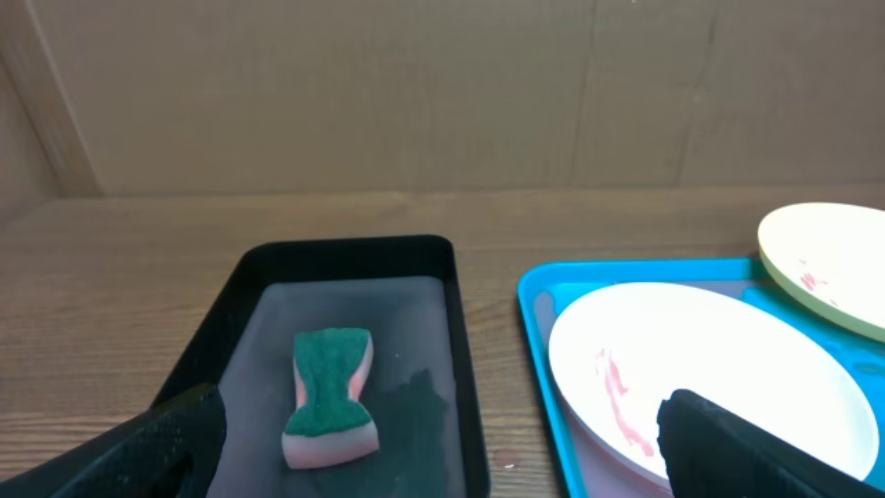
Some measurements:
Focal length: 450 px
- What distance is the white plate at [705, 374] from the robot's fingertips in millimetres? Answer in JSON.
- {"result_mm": 293}
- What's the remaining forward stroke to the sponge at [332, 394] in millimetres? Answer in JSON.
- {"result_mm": 142}
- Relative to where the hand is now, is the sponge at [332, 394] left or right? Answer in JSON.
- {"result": "left"}
